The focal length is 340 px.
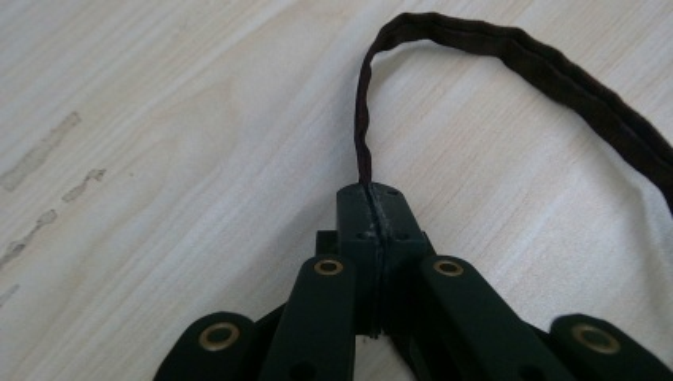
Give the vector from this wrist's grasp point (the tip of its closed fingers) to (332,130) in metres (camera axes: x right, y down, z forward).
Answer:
(-0.012, -0.028, 0.012)

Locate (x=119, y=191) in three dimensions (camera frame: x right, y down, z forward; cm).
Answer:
(-7.9, 0.1, 12.6)

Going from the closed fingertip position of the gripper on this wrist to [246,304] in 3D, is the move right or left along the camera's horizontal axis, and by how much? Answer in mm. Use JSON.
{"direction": "left", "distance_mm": 40}

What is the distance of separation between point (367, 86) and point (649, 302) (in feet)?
0.371

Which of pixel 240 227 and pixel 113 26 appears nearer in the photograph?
pixel 240 227

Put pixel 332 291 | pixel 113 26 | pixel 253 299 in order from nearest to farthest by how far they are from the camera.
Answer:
pixel 332 291 → pixel 253 299 → pixel 113 26

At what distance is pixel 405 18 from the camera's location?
127mm

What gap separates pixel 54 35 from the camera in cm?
14.3

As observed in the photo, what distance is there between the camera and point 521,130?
0.119m

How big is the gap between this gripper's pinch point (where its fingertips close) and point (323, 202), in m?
0.016

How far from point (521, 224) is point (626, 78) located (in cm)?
6.6

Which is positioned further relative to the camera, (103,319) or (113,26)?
(113,26)

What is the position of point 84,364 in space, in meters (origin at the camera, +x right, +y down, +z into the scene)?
(-0.083, 0.058, 0.113)

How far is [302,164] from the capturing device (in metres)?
0.122

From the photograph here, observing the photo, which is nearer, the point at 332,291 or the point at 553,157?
the point at 332,291

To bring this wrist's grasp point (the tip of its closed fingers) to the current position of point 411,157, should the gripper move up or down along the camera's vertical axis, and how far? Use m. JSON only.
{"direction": "up", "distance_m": 0.018}

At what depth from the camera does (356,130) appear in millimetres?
121

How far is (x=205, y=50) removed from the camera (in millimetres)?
136

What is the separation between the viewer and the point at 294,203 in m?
0.120

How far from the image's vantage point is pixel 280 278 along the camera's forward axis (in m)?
0.115

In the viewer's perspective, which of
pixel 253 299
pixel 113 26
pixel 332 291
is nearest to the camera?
pixel 332 291

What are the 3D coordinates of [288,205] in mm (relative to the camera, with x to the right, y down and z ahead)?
(-16, 5, 120)

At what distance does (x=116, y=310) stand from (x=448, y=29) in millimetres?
153

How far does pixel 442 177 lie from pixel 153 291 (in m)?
0.106

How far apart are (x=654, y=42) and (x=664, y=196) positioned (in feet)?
0.188

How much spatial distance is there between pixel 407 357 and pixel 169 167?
102 millimetres

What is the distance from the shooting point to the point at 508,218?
11.4 cm
